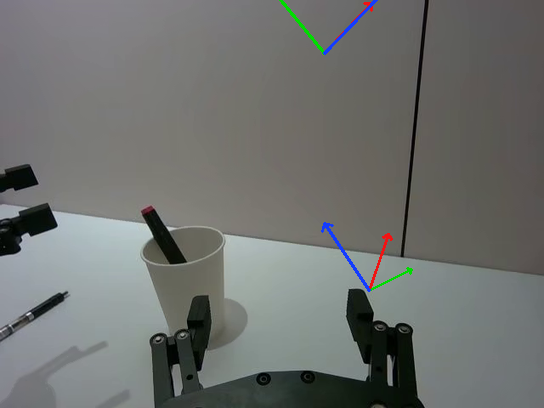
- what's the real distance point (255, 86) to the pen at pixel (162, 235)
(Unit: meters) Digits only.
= 0.269
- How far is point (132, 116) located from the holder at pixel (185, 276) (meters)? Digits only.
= 0.400
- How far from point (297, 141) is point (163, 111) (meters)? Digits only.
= 0.243
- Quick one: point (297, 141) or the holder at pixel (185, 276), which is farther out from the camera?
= point (297, 141)
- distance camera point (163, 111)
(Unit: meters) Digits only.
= 0.578
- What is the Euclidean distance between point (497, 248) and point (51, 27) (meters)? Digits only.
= 0.805
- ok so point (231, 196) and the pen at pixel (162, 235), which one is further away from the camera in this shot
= point (231, 196)
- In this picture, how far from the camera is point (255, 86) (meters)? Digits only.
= 0.504
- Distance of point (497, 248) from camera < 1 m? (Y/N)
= Y
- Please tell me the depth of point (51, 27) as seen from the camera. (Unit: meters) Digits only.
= 0.583
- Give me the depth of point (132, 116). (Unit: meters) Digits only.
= 0.605
